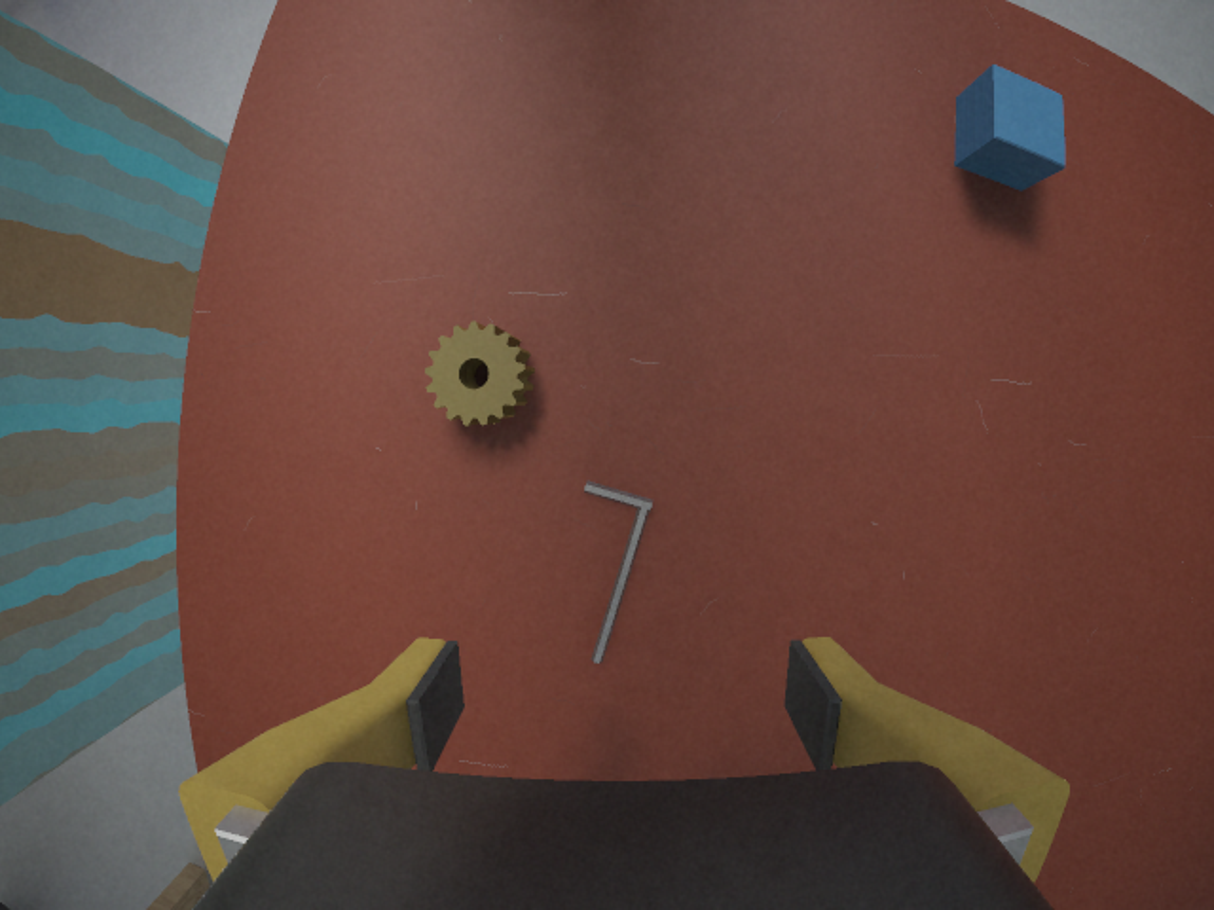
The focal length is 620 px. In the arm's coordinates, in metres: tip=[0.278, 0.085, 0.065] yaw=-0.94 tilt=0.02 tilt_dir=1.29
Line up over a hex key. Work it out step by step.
Hex key: at (626, 558)
Going straight down, the gripper lands at: (628, 542)
Gap right in the image ≈ -0.001 m
Gap up in the image ≈ -0.005 m
Image right, in the arm's axes = (cos(yaw), sin(yaw)) = (cos(-0.94), sin(-0.94)) = (0.590, -0.808)
Image up, in the arm's axes = (-sin(yaw), cos(yaw)) = (0.808, 0.590)
Move = gap right * image right + gap up * image up = -0.001 * (0.590, -0.808) + (-0.005) * (0.808, 0.590) = (-0.005, -0.002) m
New position = tip + move = (0.278, 0.085) + (-0.005, -0.002) = (0.273, 0.083) m
Length of the move = sqrt((-0.005)^2 + (-0.002)^2) = 0.005 m
Lined up before moving (within 0.02 m)? 0.005 < 0.02, so yes
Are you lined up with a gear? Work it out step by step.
Gear: at (463, 368)
Going straight down, the gripper lands at: (628, 542)
Gap right in the image ≈ -0.058 m
Gap up in the image ≈ 0.063 m
Image right, in the arm's axes = (cos(yaw), sin(yaw)) = (cos(-0.94), sin(-0.94)) = (0.590, -0.808)
Image up, in the arm's axes = (-sin(yaw), cos(yaw)) = (0.808, 0.590)
Move = gap right * image right + gap up * image up = -0.058 * (0.590, -0.808) + 0.063 * (0.808, 0.590) = (0.017, 0.084) m
New position = tip + move = (0.278, 0.085) + (0.017, 0.084) = (0.295, 0.169) m
Length of the move = sqrt(0.017^2 + 0.084^2) = 0.086 m
Lined up (within 0.02 m)? 0.086 >= 0.02, so no
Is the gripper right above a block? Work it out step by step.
Block: at (1010, 129)
Going straight down, the gripper lands at: (628, 542)
Gap right in the image ≈ 0.143 m
Gap up in the image ≈ 0.159 m
Image right, in the arm's axes = (cos(yaw), sin(yaw)) = (cos(-0.94), sin(-0.94)) = (0.590, -0.808)
Image up, in the arm's axes = (-sin(yaw), cos(yaw)) = (0.808, 0.590)
Move = gap right * image right + gap up * image up = 0.143 * (0.590, -0.808) + 0.159 * (0.808, 0.590) = (0.213, -0.022) m
New position = tip + move = (0.278, 0.085) + (0.213, -0.022) = (0.491, 0.063) m
Length of the move = sqrt(0.213^2 + (-0.022)^2) = 0.214 m
Lined up (within 0.02 m)? 0.214 >= 0.02, so no
